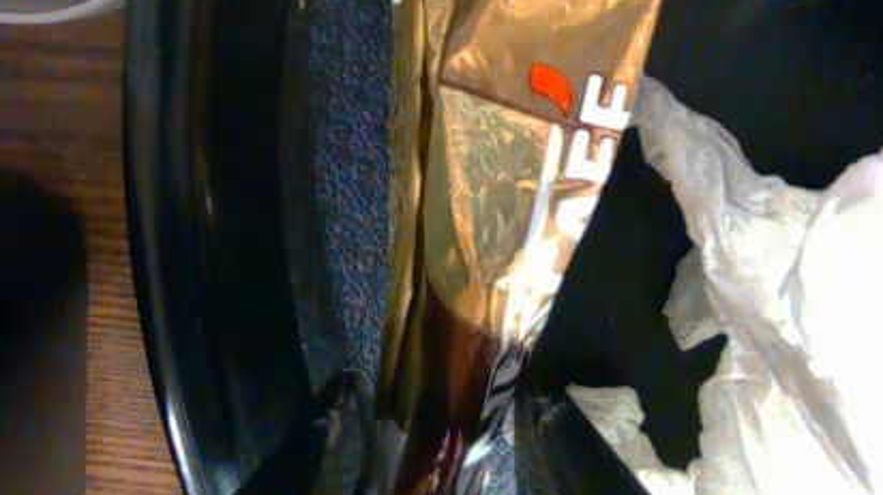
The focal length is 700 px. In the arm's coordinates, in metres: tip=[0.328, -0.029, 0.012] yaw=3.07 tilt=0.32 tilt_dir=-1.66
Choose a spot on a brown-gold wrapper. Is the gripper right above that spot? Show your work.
Brown-gold wrapper: at (534, 5)
Going straight down, the gripper lands at: (442, 402)
Offset right in the image ≈ 0.008 m
Offset up in the image ≈ 0.052 m
Image right, in the arm's axes = (cos(yaw), sin(yaw)) = (cos(3.07), sin(3.07)) = (-0.997, 0.072)
Image up, in the arm's axes = (-sin(yaw), cos(yaw)) = (-0.072, -0.997)
Move = offset right × image right + offset up × image up = 0.008 × (-0.997, 0.072) + 0.052 × (-0.072, -0.997) = (-0.012, -0.051) m
Target = tip + move = (0.328, -0.029) + (-0.012, -0.051) = (0.316, -0.080) m
Length of the move = √((-0.012)² + (-0.051)²) = 0.052 m
Lined up (within 0.02 m)? 0.052 ≥ 0.02, so no
